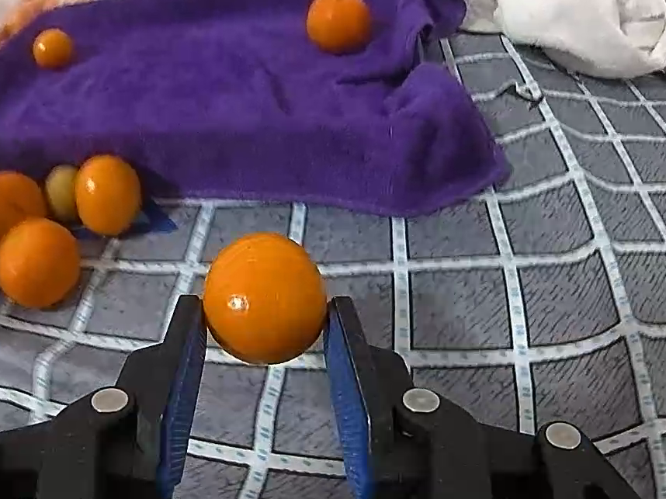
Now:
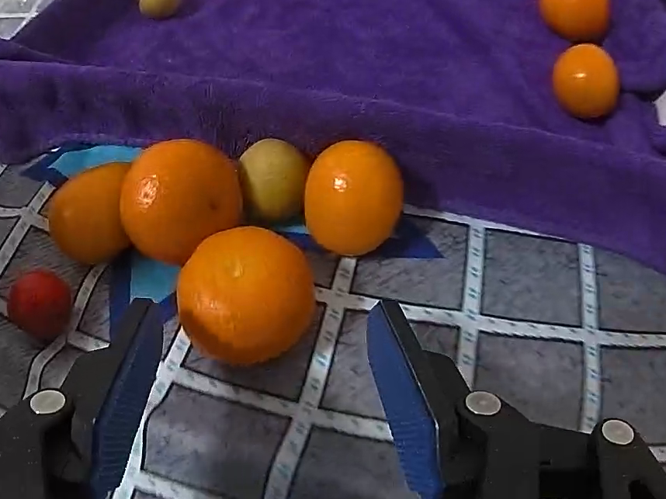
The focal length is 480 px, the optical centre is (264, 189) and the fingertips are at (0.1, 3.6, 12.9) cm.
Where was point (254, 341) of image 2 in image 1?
[32, 284]
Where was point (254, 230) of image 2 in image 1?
[36, 222]
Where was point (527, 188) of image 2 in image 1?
[241, 168]
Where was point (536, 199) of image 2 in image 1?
[250, 175]
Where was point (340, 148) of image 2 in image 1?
[91, 161]
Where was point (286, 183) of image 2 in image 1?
[68, 192]
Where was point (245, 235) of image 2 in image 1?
[31, 222]
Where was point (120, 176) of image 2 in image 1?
out of view
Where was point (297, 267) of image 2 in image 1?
[64, 243]
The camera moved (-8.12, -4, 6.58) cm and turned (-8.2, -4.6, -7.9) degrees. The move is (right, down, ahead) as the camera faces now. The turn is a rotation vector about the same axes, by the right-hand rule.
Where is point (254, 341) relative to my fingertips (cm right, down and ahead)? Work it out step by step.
In image 1: (32, 284)
Lens distortion: too large to triangulate
Depth ~ 12.2 cm
Right of the camera = (x - centre x) * depth / focal length = (254 - 264) * 12.2 / 480 = -0.3 cm
Down from the camera = (y - centre y) * depth / focal length = (341 - 189) * 12.2 / 480 = 3.9 cm
From the fingertips = (right, down, depth) - fingertips = (-0.3, 3.9, 12.2) - (0.1, 3.6, 12.9) = (-0.4, 0.3, -0.7) cm
Would the fingertips close on that exact spot? yes
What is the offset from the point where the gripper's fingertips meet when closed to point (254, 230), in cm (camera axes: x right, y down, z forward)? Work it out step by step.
In image 1: (36, 222)
Lens distortion: too large to triangulate
Depth ~ 13.6 cm
Right of the camera = (x - centre x) * depth / focal length = (254 - 264) * 13.6 / 480 = -0.3 cm
Down from the camera = (y - centre y) * depth / focal length = (230 - 189) * 13.6 / 480 = 1.2 cm
From the fingertips = (right, down, depth) - fingertips = (-0.3, 1.2, 13.6) - (0.1, 3.6, 12.9) = (-0.4, -2.4, 0.7) cm
Would the fingertips close on that exact spot? no
